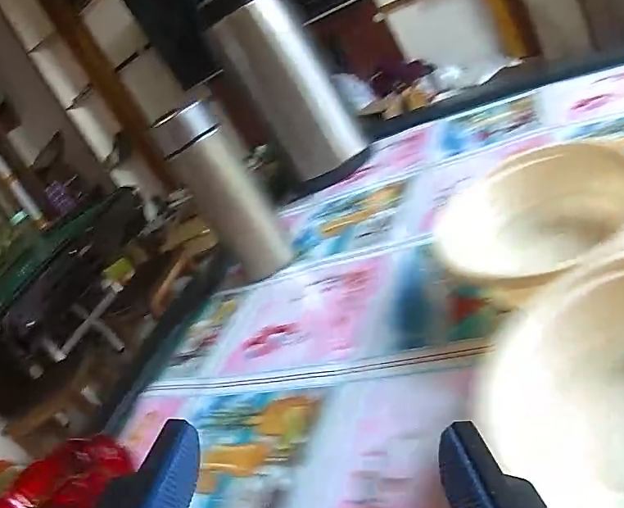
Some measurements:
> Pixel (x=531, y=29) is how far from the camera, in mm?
1970 mm
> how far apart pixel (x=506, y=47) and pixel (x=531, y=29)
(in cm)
15.4 cm
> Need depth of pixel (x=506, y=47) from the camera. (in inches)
82.2 in
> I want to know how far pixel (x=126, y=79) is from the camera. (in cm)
282.5 cm
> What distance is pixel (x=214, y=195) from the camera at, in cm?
47.3 cm
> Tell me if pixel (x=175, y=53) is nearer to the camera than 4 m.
yes
